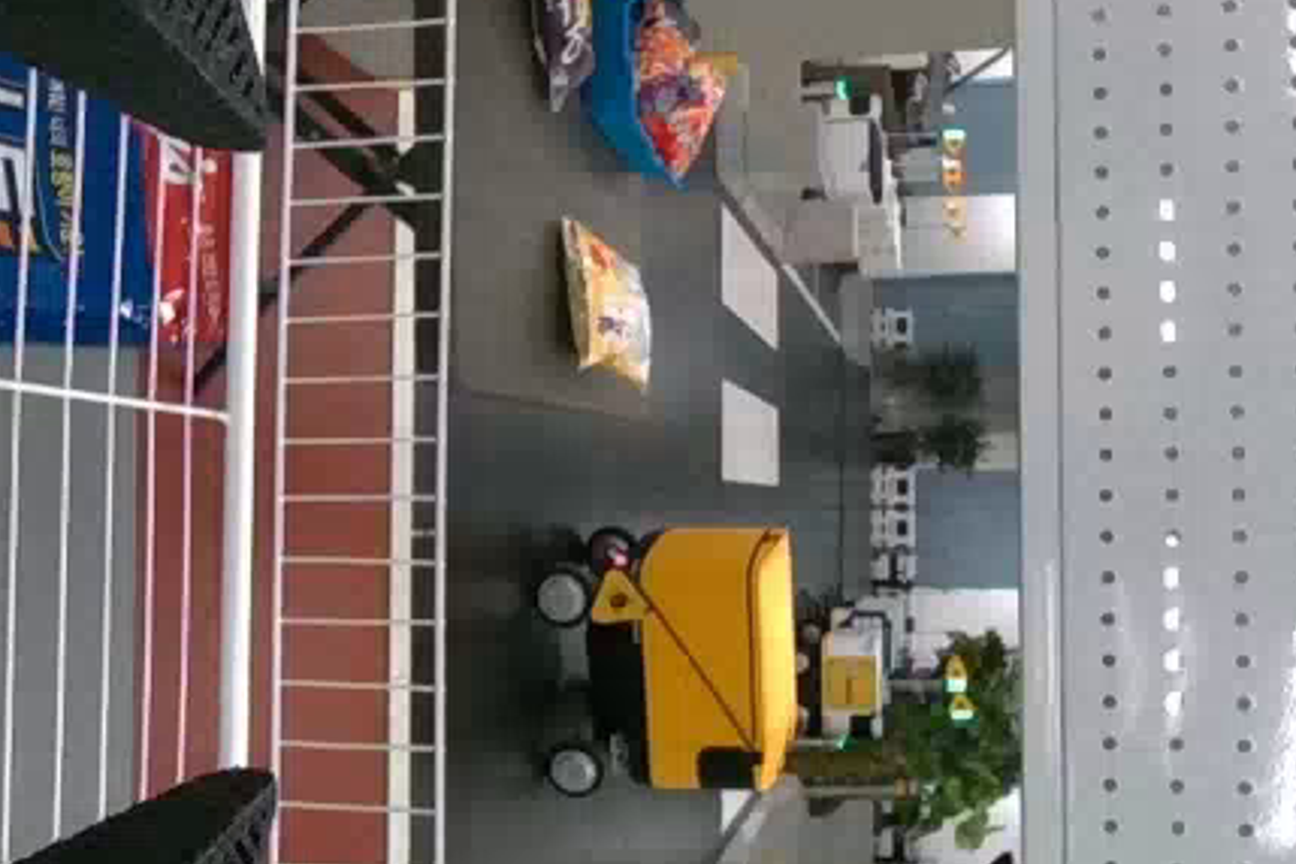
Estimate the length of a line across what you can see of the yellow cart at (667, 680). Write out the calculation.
True size ~ 73.9 cm
Edges: (663, 534), (671, 787)
Size in pixels = sqrt((671 - 663)**2 + (787 - 534)**2) = 253 px
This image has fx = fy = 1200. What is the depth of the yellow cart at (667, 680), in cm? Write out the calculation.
Depth = focal length * true size / size in pixels = 1200 * 73.9 / 253 = 350.5 cm
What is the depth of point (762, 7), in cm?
215.8
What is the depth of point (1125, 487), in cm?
46.6
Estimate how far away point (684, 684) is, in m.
3.430
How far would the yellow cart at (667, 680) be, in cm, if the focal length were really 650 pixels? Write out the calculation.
Depth = focal length * true size / size in pixels = 650 * 73.9 / 253 = 189.9 cm
